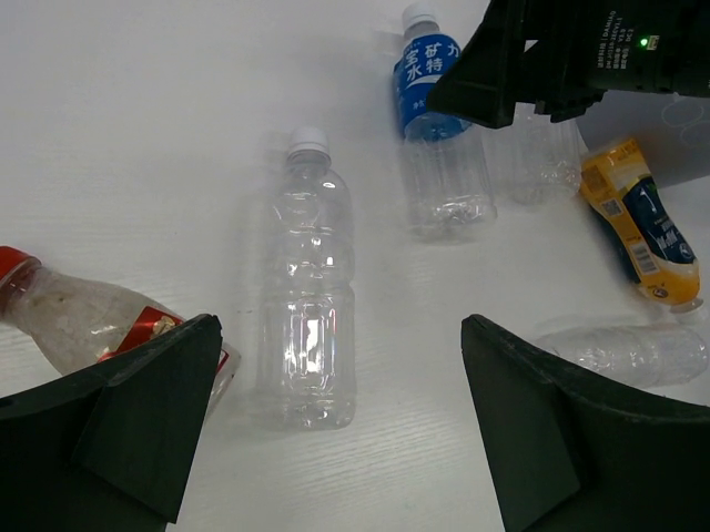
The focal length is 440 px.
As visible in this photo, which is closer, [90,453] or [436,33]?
[90,453]

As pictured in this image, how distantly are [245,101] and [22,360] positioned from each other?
0.23 meters

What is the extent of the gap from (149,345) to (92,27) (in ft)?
1.00

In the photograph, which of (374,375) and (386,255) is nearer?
(374,375)

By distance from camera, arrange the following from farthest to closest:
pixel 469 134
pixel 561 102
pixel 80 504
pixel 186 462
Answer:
pixel 469 134 > pixel 561 102 > pixel 186 462 > pixel 80 504

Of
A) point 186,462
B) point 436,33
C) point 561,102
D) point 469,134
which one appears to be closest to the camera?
point 186,462

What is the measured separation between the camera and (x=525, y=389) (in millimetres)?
92

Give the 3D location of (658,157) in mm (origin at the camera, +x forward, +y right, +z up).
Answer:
(461, 322, 123)

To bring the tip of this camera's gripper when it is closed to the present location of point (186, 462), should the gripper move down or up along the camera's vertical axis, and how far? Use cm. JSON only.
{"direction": "down", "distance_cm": 3.7}

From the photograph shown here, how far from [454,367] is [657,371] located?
19.3 cm

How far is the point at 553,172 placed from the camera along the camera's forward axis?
1.511 ft

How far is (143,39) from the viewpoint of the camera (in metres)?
0.32

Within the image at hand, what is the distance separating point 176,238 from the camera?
0.30 metres

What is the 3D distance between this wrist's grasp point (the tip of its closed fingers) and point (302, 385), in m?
0.18

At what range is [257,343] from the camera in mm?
312

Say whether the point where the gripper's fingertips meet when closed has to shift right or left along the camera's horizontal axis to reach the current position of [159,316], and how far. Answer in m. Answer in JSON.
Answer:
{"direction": "left", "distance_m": 0.107}

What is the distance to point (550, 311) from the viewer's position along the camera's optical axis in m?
0.43

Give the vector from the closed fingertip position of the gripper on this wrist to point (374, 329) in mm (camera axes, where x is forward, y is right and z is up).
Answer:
(201, 19, -30)

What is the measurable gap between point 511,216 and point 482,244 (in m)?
0.05

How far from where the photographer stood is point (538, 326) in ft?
1.38

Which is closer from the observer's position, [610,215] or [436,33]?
[436,33]

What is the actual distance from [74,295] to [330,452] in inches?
7.79

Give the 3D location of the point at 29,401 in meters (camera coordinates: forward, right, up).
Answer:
(0.075, -0.058, -0.023)

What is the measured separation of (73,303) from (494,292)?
1.086 ft

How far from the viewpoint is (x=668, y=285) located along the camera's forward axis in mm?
448

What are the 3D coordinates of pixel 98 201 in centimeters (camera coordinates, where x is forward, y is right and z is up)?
(28.6, -17.3, 4.7)

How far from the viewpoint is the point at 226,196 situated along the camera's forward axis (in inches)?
12.67
